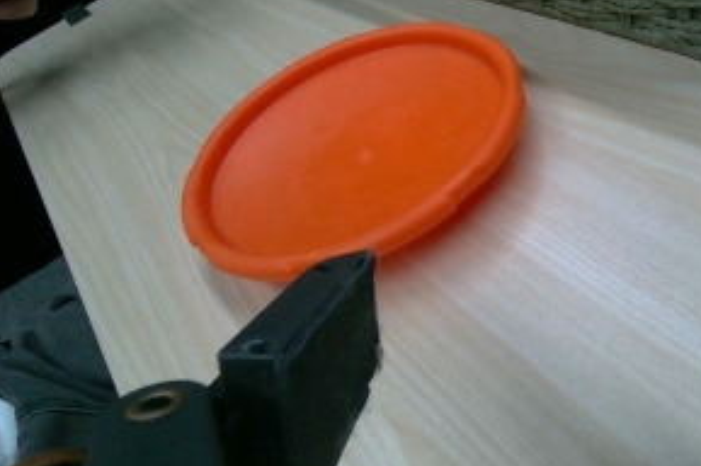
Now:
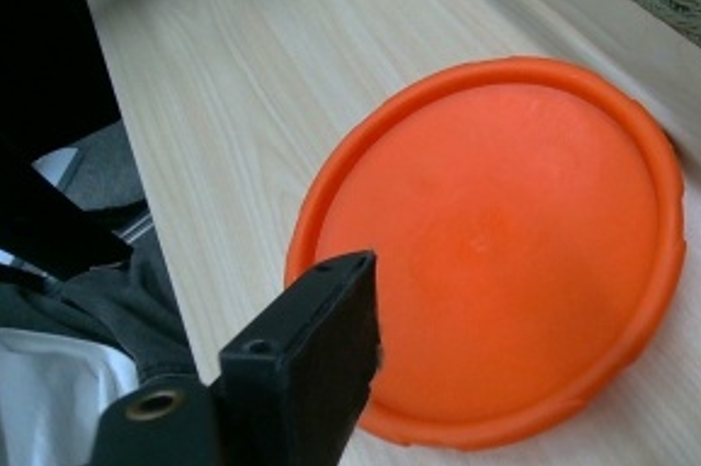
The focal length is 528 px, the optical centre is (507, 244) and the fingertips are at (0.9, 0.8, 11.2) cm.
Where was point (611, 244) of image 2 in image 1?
[470, 123]
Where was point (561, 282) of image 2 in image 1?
[434, 160]
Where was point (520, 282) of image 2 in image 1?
[400, 171]
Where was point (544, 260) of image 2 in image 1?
[420, 152]
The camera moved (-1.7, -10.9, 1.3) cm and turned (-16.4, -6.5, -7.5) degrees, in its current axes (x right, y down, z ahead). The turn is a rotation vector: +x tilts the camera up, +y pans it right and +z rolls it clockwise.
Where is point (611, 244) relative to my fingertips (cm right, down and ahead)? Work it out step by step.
Match in image 1: (470, 123)
Lens distortion: small
Corrected for the turn = (470, 123) rotated by (16.4, 6.5, 7.5) degrees = (558, -52)
Disparity in y = -52 - 244 = -296 px
Pixels from centre = -52 - 244 = -296 px
Depth = (focal length * move down - pixels from centre * move ahead) / disparity = (528 * (-10.9) - (-296) * 1.3) / (-296) = (-5755.2 - (-384.8)) / (-296) = -5370.4 / (-296) = 18.1 cm
Right of the camera = (x - centre x) * depth / focal length = (611 - 507) * 18.1 / 528 = 3.6 cm
Down from the camera = (y - centre y) * depth / focal length = (244 - 244) * 18.1 / 528 = 0.0 cm
Offset = (right, down, depth) - fingertips = (3.6, 0.0, 18.1) - (0.9, 0.8, 11.2) = (2.7, -0.8, 6.9) cm
Between the fingers? no
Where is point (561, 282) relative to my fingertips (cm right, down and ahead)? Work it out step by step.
Match in image 1: (434, 160)
Lens distortion: small
Corrected for the turn = (434, 160) rotated by (16.4, 6.5, 7.5) degrees = (514, -11)
Disparity in y = -11 - 282 = -293 px
Pixels from centre = -11 - 244 = -255 px
Depth = (focal length * move down - pixels from centre * move ahead) / disparity = (528 * (-10.9) - (-255) * 1.3) / (-293) = (-5755.2 - (-331.5)) / (-293) = -5423.7 / (-293) = 18.5 cm
Right of the camera = (x - centre x) * depth / focal length = (561 - 507) * 18.5 / 528 = 1.9 cm
Down from the camera = (y - centre y) * depth / focal length = (282 - 244) * 18.5 / 528 = 1.3 cm
Offset = (right, down, depth) - fingertips = (1.9, 1.3, 18.5) - (0.9, 0.8, 11.2) = (1.0, 0.5, 7.3) cm
Between the fingers? no
